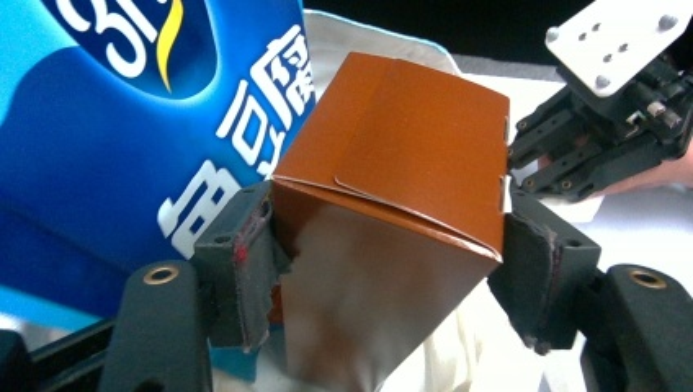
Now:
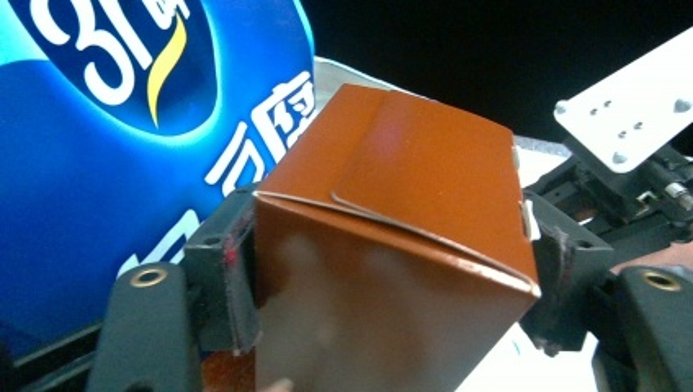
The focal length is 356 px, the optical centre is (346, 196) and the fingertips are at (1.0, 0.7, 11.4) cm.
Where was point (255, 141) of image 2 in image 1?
[257, 96]
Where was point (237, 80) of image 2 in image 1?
[234, 42]
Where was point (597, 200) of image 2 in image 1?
[590, 124]
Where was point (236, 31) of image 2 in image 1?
out of view
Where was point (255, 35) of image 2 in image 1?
out of view
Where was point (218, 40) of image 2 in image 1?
[211, 6]
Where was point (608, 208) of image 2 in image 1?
[600, 131]
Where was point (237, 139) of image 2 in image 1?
[240, 96]
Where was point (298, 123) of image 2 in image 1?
[294, 75]
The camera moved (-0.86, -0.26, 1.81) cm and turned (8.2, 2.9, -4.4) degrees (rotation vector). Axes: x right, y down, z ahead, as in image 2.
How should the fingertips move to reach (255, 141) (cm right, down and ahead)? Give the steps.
In image 1: (257, 96)
Lens distortion: small
Corrected for the turn = (257, 96) rotated by (-8.2, -2.9, 4.4) degrees = (247, 141)
Parallax in x = 247 - 255 = -8 px, too small to triangulate
Depth ≈ 13.7 cm
Right of the camera = (x - centre x) × depth / focal length = (255 - 346) × 13.7 / 356 = -3.5 cm
Down from the camera = (y - centre y) × depth / focal length = (141 - 196) × 13.7 / 356 = -2.1 cm
Offset = (right, down, depth) - fingertips = (-3.5, -2.1, 13.7) - (1.0, 0.7, 11.4) = (-4.5, -2.8, 2.3) cm
Between the fingers? no
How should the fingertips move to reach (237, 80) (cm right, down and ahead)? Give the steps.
In image 1: (234, 42)
Lens distortion: small
Corrected for the turn = (234, 42) rotated by (-8.2, -2.9, 4.4) degrees = (230, 89)
Parallax in y = 89 - 80 = 9 px, too small to triangulate
Depth ≈ 12.8 cm
Right of the camera = (x - centre x) × depth / focal length = (237 - 346) × 12.8 / 356 = -3.9 cm
Down from the camera = (y - centre y) × depth / focal length = (80 - 196) × 12.8 / 356 = -4.2 cm
Offset = (right, down, depth) - fingertips = (-3.9, -4.2, 12.8) - (1.0, 0.7, 11.4) = (-4.9, -4.9, 1.4) cm
Between the fingers? no
